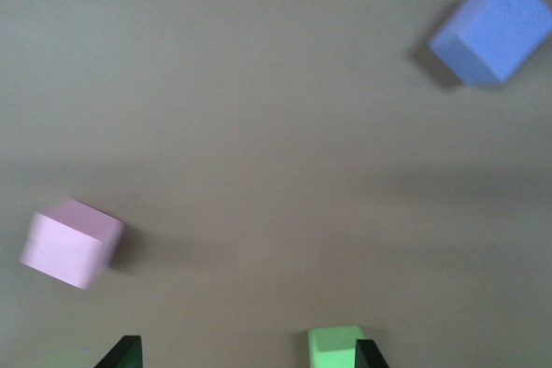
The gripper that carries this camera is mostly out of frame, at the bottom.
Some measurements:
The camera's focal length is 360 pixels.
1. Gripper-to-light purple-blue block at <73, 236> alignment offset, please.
Move the gripper 18.5 centimeters to the left and 2.9 centimeters up.
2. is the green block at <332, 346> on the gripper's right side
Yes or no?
Yes
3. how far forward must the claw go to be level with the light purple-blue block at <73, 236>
That'd be 19.2 centimeters.
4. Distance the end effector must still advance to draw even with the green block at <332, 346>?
23.7 centimeters more.
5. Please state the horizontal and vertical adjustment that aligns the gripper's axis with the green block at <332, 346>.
To center the green block at <332, 346> on the tool axis, the gripper moves 7.8 centimeters to the right and 10.2 centimeters down.
